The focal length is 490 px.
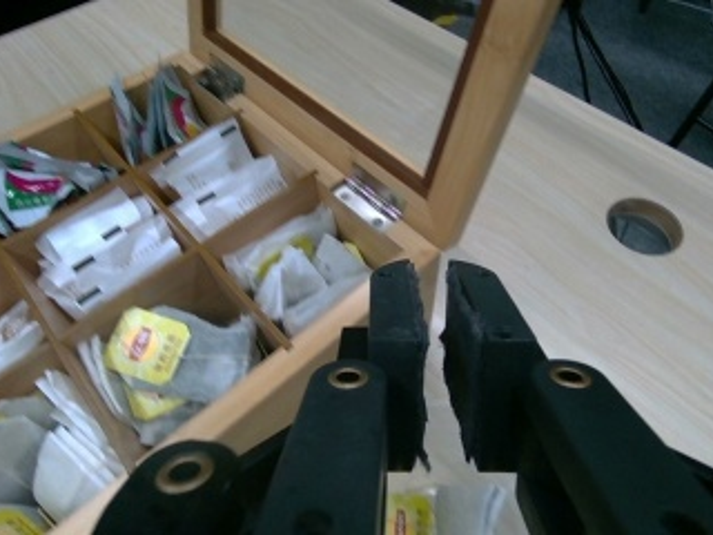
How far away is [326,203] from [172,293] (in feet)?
0.289

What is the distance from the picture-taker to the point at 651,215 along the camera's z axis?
1.075ft

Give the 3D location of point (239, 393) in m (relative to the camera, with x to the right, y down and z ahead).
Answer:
(-0.045, 0.048, 0.189)

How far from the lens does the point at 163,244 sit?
23.4 centimetres

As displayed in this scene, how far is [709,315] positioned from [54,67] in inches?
21.80

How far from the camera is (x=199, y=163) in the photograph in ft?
0.910

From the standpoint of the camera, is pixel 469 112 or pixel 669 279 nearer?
pixel 469 112

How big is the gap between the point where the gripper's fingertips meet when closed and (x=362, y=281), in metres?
0.122

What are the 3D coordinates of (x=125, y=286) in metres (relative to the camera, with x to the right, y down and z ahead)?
(-0.103, 0.008, 0.223)

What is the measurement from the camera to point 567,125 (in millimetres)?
375

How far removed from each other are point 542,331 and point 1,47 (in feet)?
1.771

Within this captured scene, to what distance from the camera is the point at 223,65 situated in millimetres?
301

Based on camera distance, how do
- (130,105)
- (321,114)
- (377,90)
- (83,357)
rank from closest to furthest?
(83,357) < (321,114) < (130,105) < (377,90)

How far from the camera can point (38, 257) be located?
9.96 inches

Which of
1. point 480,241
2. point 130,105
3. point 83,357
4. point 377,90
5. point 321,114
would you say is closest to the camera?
point 83,357

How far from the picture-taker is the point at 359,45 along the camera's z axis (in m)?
0.448

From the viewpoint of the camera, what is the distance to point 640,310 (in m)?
0.279

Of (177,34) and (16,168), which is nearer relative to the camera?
(16,168)

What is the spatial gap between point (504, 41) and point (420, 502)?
0.637 ft

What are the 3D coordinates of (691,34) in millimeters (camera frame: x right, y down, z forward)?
(1095, -761, 1500)

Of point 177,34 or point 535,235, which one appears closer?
point 535,235

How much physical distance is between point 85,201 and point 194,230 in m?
0.056

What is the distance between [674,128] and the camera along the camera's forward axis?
4.142 ft

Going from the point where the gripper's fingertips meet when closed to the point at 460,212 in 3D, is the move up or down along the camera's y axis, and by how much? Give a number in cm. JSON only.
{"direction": "up", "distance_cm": 3.0}

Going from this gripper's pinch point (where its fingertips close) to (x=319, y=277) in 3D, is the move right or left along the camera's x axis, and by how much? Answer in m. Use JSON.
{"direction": "left", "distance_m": 0.033}

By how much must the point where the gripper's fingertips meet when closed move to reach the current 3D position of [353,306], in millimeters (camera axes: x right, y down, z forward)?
(-17, 10, 95)

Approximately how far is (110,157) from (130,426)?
152mm
